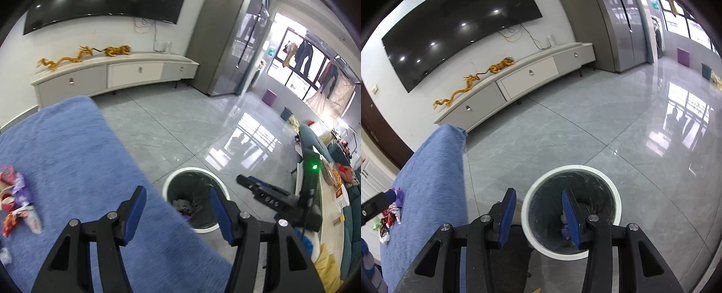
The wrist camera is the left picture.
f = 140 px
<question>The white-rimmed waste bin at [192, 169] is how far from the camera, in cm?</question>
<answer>52.5 cm, roughly.</answer>
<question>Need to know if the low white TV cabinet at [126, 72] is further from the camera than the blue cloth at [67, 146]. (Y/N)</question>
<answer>Y</answer>
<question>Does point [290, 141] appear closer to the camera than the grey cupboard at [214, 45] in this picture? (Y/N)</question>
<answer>N</answer>
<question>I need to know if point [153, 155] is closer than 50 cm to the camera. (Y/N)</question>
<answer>N</answer>
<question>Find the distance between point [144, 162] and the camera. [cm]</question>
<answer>I'd estimate 81.1 cm.</answer>
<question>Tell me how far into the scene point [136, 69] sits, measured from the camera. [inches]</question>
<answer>I'd say 42.2 in.</answer>
